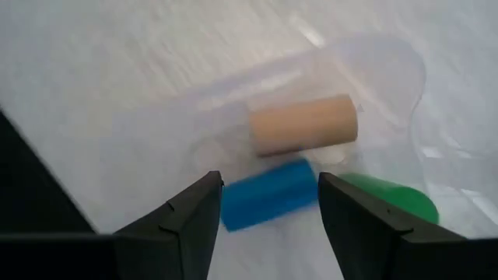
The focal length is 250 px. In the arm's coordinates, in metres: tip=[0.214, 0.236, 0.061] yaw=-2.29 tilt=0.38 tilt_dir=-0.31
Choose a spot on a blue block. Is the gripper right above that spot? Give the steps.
Blue block: at (270, 194)
Spot straight below the gripper: (276, 169)
Error right in the picture ≈ -0.003 m
Error up in the picture ≈ -0.013 m
Picture right, in the arm's axes = (cos(yaw), sin(yaw)) = (cos(-2.29), sin(-2.29)) = (-0.659, -0.752)
Picture up, in the arm's axes = (-sin(yaw), cos(yaw)) = (0.752, -0.659)
Move = error right · picture right + error up · picture up = -0.003 · (-0.659, -0.752) + (-0.013) · (0.752, -0.659) = (-0.008, 0.011) m
Target = tip + move = (0.214, 0.236) + (-0.008, 0.011) = (0.206, 0.247) m
Distance to move = √((-0.008)² + 0.011²) = 0.014 m
Lined up (within 0.02 m)? 0.014 < 0.02, so yes
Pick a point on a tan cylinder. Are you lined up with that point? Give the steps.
Tan cylinder: at (315, 124)
Spot straight below the gripper: (276, 169)
Error right in the picture ≈ 0.022 m
Error up in the picture ≈ 0.026 m
Picture right, in the arm's axes = (cos(yaw), sin(yaw)) = (cos(-2.29), sin(-2.29)) = (-0.659, -0.752)
Picture up, in the arm's axes = (-sin(yaw), cos(yaw)) = (0.752, -0.659)
Move = error right · picture right + error up · picture up = 0.022 · (-0.659, -0.752) + 0.026 · (0.752, -0.659) = (0.005, -0.034) m
Target = tip + move = (0.214, 0.236) + (0.005, -0.034) = (0.219, 0.202) m
Distance to move = √(0.005² + (-0.034)²) = 0.034 m
Lined up (within 0.02 m)? 0.034 ≥ 0.02, so no
